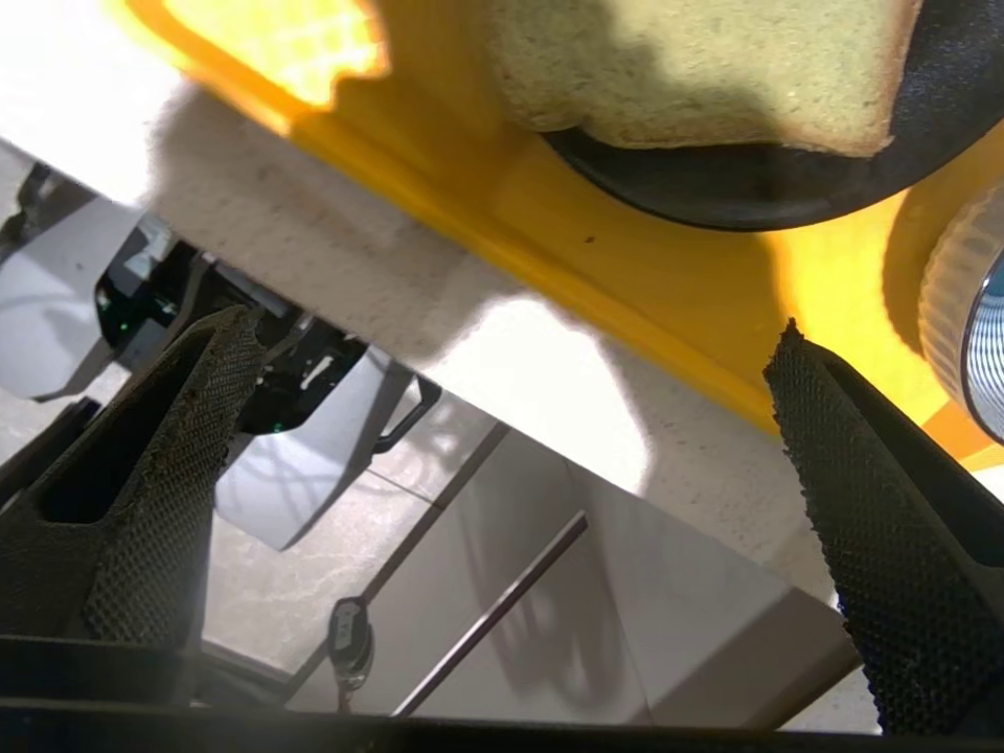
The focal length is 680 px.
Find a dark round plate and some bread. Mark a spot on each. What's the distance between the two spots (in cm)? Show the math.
Dark round plate: at (987, 43), depth ≈ 21.5 cm
Bread: at (671, 74), depth ≈ 20.6 cm
Gap across the image ≈ 10.4 cm
Depth gap = 21.5 − 20.6 = 0.9 cm
Distance = √(gap across the image² + depth gap²) = √(10.4² + 0.9²) = 10.4 cm
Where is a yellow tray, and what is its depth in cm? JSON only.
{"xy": [356, 74], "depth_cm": 22.8}
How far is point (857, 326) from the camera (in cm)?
27.9
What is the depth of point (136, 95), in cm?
23.0
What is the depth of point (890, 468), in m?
0.089
